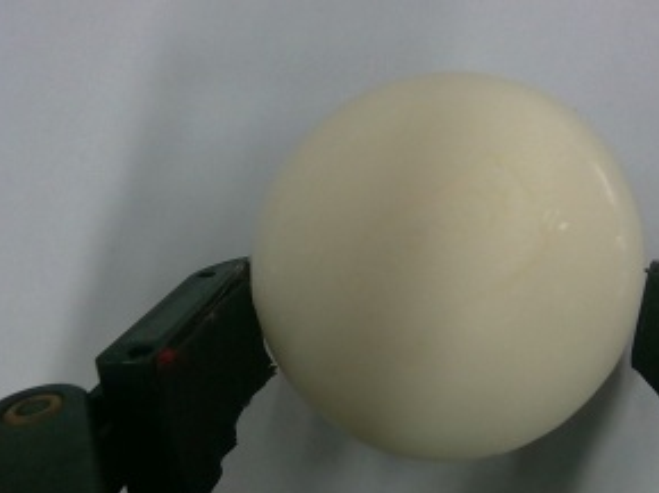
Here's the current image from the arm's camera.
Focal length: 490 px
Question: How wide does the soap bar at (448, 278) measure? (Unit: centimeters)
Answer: 6.4 centimeters

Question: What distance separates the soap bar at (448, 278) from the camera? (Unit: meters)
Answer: 0.076 meters

